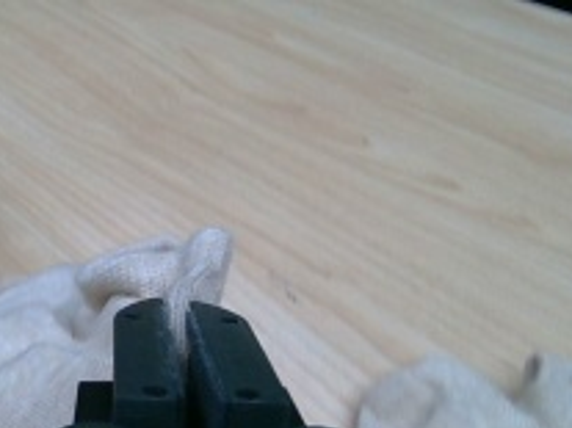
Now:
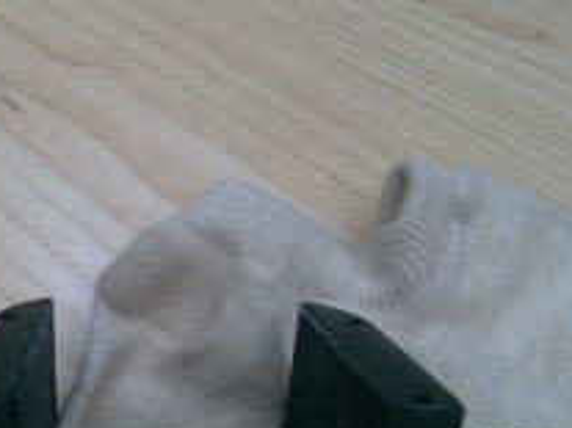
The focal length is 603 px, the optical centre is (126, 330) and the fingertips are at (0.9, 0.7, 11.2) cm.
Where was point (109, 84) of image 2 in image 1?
[352, 290]
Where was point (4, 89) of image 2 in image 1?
[286, 287]
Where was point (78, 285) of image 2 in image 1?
[338, 403]
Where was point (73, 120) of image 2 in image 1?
[333, 311]
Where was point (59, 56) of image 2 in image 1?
[318, 270]
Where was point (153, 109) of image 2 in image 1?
[381, 308]
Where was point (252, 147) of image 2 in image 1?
[446, 337]
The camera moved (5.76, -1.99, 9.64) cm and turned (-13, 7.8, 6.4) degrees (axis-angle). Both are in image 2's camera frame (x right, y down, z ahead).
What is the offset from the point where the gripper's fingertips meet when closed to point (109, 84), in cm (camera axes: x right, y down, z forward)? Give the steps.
Match in image 1: (352, 290)
Lens distortion: small
Without the rotation = (352, 290) rotated by (13, -7.8, -6.4) degrees = (257, 132)
Shift in x = 257 − 109 = 148 px
Pixels from centre = 257 − 126 = 131 px
Depth = (focal length × move right − pixels from centre × move ahead) ÷ shift = (603 × 5.76 − 131 × 9.64) ÷ 148 = (3473.28 − 1262.84) ÷ 148 = 2210.44 ÷ 148 = 14.9 cm
Right of the camera = (x − centre x) × depth ÷ focal length = (109 − 126) × 14.9 ÷ 603 = -0.4 cm
Down from the camera = (y − centre y) × depth ÷ focal length = (84 − 330) × 14.9 ÷ 603 = -6.1 cm
Offset = (right, down, depth) − fingertips = (-0.4, -6.1, 14.9) − (0.9, 0.7, 11.2) = (-1.3, -6.8, 3.7) cm
Between the fingers? no
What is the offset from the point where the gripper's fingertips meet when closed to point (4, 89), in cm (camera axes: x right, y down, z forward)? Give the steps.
Match in image 1: (286, 287)
Lens distortion: small
Without the rotation = (286, 287) rotated by (13, -7.8, -6.4) degrees = (192, 134)
Shift in x = 192 − 4 = 188 px
Pixels from centre = 192 − 126 = 66 px
Depth = (focal length × move right − pixels from centre × move ahead) ÷ shift = (603 × 5.76 − 66 × 9.64) ÷ 188 = (3473.28 − 636.24) ÷ 188 = 2837.04 ÷ 188 = 15.1 cm
Right of the camera = (x − centre x) × depth ÷ focal length = (4 − 126) × 15.1 ÷ 603 = -3.1 cm
Down from the camera = (y − centre y) × depth ÷ focal length = (89 − 330) × 15.1 ÷ 603 = -6.0 cm
Offset = (right, down, depth) − fingertips = (-3.1, -6.0, 15.1) − (0.9, 0.7, 11.2) = (-4.0, -6.7, 3.9) cm
Between the fingers? no
